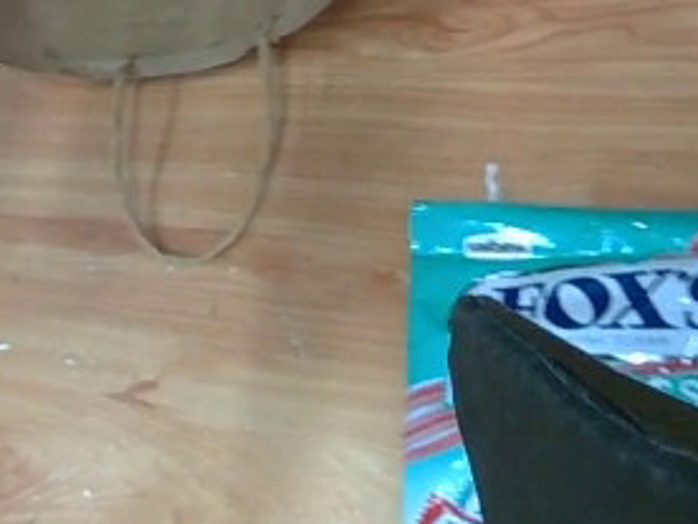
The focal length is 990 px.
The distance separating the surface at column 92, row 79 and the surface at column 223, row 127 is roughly 3 in.
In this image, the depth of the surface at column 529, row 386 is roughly 5 in.
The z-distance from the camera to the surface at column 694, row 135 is 14 in.
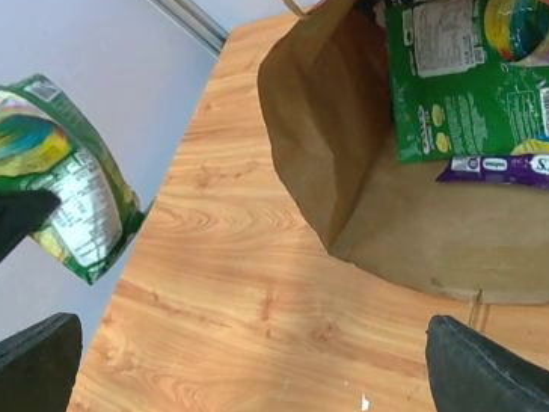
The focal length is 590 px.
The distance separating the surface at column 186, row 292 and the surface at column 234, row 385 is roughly 7 in.
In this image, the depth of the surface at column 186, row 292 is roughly 28 in.
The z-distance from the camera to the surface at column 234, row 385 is 23 in.
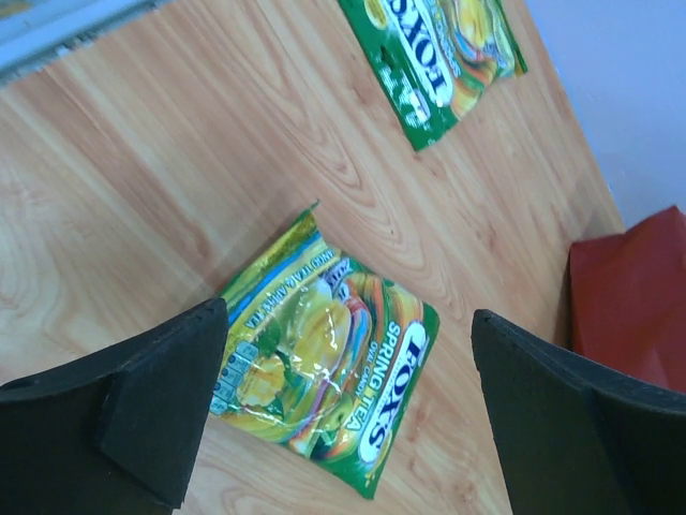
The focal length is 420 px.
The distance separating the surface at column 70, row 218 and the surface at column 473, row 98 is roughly 12 in.
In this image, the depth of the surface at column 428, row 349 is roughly 12 in.
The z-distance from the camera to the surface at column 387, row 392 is 11 in.
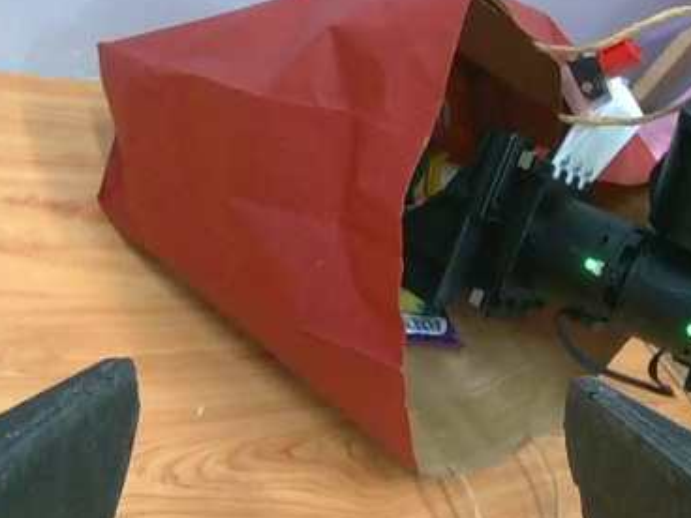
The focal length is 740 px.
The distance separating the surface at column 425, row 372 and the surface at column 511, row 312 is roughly 4 in.
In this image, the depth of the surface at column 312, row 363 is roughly 14 in.
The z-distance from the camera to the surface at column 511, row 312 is 17 in.
